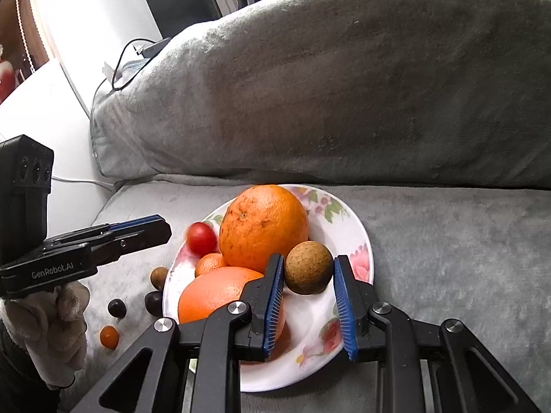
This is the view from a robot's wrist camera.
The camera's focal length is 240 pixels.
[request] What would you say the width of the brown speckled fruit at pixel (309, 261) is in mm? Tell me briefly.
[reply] The brown speckled fruit at pixel (309, 261): about 23 millimeters.
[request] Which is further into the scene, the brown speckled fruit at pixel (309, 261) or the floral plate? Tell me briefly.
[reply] Farther: the floral plate
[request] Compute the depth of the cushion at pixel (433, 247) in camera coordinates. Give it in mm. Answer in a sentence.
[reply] The depth is 171 millimeters.
